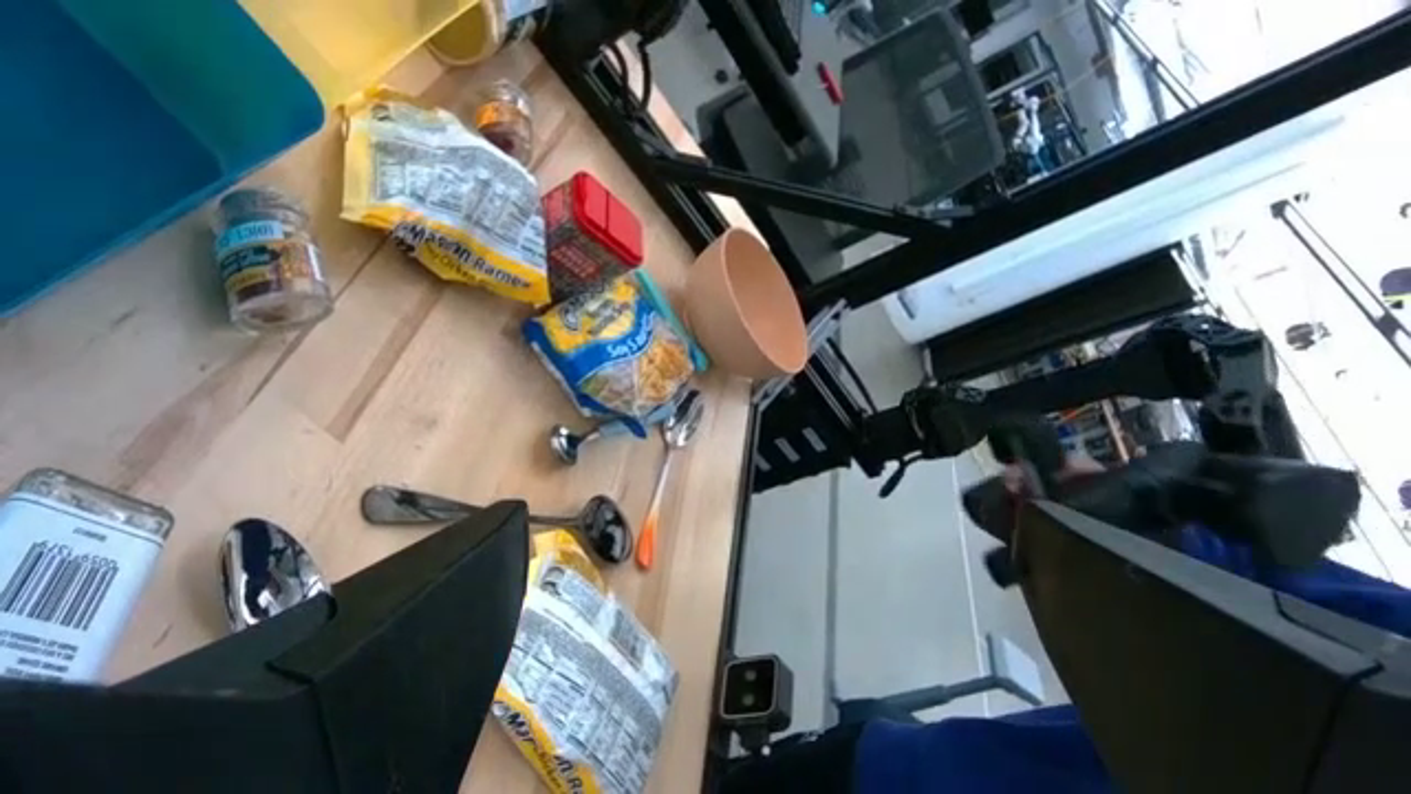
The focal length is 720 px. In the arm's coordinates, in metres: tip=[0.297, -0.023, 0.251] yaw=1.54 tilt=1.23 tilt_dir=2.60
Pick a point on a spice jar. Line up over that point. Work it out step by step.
Spice jar: pixel (267, 252)
Going straight down, the gripper lands at: (95, 732)
Gap right in the image ≈ -0.029 m (measured parallel to the ground, though from here the point appears right of the landing spot)
Gap up in the image ≈ 0.184 m
Image right, in the arm's axes = (cos(yaw), sin(yaw)) = (cos(1.54), sin(1.54)) = (0.031, 1.000)
Image up, in the arm's axes = (-sin(yaw), cos(yaw)) = (-1.000, 0.031)
Move = gap right · image right + gap up · image up = -0.029 · (0.031, 1.000) + 0.184 · (-1.000, 0.031) = (-0.185, -0.023) m
New position = tip + move = (0.297, -0.023) + (-0.185, -0.023) = (0.112, -0.046) m
Length of the move = √((-0.185)² + (-0.023)²) = 0.186 m
Lined up already (within 0.02 m)? 0.186 ≥ 0.02, so no
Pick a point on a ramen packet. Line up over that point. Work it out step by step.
Ramen packet: pixel (437, 188)
Going straight down, the gripper lands at: (95, 732)
Gap right in the image ≈ 0.028 m
Gap up in the image ≈ 0.281 m
Image right, in the arm's axes = (cos(yaw), sin(yaw)) = (cos(1.54), sin(1.54)) = (0.031, 1.000)
Image up, in the arm's axes = (-sin(yaw), cos(yaw)) = (-1.000, 0.031)
Move = gap right · image right + gap up · image up = 0.028 · (0.031, 1.000) + 0.281 · (-1.000, 0.031) = (-0.280, 0.037) m
New position = tip + move = (0.297, -0.023) + (-0.280, 0.037) = (0.017, 0.014) m
Length of the move = √((-0.280)² + 0.037²) = 0.282 m
Lined up already (within 0.02 m)? 0.282 ≥ 0.02, so no
